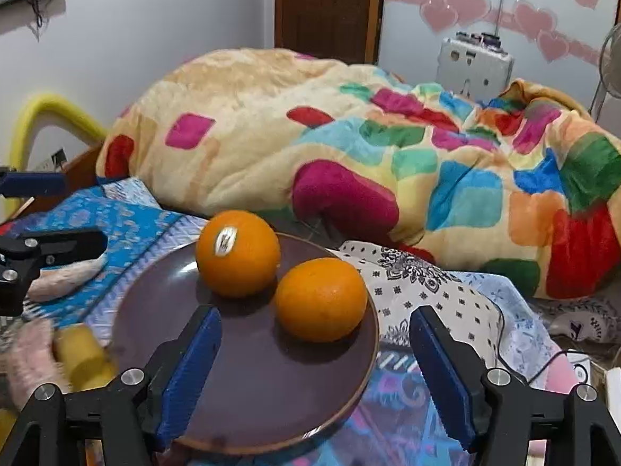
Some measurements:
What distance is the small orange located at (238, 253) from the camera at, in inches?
9.2in
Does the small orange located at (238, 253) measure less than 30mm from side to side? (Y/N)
N
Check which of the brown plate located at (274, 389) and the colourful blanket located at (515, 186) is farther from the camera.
the colourful blanket
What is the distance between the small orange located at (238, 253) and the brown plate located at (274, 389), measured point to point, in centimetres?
10.0cm
